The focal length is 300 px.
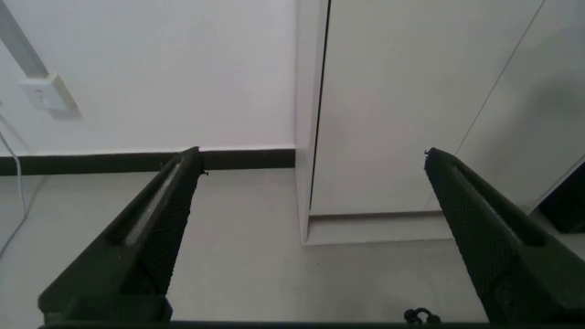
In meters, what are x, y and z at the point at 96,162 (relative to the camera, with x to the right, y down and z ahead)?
(-0.569, -0.020, 0.873)

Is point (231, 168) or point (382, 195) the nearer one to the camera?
point (382, 195)

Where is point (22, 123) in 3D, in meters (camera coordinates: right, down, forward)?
(-0.707, -0.120, 0.782)

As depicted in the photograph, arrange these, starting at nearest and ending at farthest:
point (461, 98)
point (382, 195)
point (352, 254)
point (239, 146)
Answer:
point (461, 98)
point (382, 195)
point (352, 254)
point (239, 146)

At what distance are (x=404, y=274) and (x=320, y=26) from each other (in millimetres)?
605

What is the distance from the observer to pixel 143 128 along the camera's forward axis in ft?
2.68

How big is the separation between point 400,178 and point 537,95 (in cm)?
25.7

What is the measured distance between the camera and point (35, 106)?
72.2 cm

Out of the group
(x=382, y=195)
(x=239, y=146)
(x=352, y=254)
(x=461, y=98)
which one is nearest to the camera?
(x=461, y=98)

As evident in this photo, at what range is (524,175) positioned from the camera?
612mm

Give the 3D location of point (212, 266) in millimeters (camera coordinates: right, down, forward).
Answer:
(-188, 236, 722)

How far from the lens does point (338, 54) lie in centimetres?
40.3

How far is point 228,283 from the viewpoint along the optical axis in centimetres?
69.3

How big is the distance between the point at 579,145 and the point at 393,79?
1.420ft

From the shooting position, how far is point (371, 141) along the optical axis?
520 mm

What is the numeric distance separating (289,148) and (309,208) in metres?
0.29

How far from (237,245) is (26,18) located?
67.2 centimetres

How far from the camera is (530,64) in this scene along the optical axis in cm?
43.6

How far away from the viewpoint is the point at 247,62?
2.338 feet

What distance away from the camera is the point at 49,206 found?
2.744 feet

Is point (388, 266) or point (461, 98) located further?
point (388, 266)

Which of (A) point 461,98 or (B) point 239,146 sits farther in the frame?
(B) point 239,146

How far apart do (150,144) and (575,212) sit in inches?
46.73
